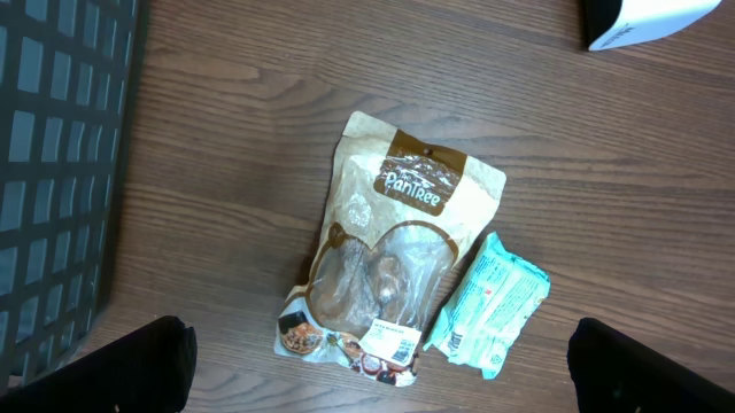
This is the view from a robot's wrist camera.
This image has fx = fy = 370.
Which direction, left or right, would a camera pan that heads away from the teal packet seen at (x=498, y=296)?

Left

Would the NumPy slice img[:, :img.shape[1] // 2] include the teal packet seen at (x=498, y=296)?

No

